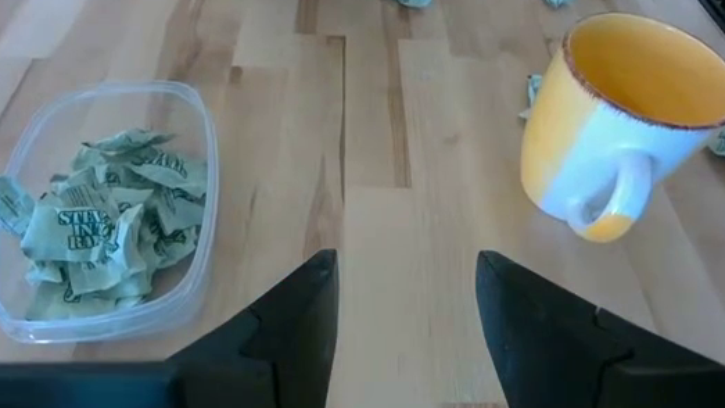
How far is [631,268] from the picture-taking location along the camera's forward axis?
26.9cm

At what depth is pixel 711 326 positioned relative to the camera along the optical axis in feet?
0.824

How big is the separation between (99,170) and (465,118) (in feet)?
0.786

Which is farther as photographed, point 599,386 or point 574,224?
point 574,224

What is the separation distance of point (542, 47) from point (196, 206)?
0.312 m

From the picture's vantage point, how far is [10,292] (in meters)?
0.198

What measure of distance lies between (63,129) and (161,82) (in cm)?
7.2

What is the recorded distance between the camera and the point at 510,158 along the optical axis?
1.016 feet

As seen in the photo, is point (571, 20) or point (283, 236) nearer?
point (283, 236)

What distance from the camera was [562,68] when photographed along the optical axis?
21.7cm

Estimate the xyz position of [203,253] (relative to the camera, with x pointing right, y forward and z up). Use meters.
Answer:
(-0.076, 0.215, -0.023)

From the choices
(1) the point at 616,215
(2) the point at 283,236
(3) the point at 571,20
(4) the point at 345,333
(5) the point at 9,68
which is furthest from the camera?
(3) the point at 571,20

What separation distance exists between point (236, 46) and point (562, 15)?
297mm

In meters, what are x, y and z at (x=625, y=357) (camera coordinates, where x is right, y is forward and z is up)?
(0.035, 0.059, -0.020)

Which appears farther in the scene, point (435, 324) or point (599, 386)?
point (435, 324)

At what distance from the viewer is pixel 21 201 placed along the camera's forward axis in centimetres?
20.0

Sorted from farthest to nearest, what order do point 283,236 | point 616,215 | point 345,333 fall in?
1. point 283,236
2. point 345,333
3. point 616,215

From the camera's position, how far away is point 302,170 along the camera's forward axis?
29.2 centimetres

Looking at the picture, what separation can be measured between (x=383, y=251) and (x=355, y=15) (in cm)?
23.0

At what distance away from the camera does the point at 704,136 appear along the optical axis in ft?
0.638

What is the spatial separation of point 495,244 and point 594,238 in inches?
2.45

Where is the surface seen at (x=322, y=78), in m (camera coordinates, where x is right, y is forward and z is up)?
(-0.031, 0.341, 0.096)

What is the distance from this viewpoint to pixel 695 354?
0.199 feet
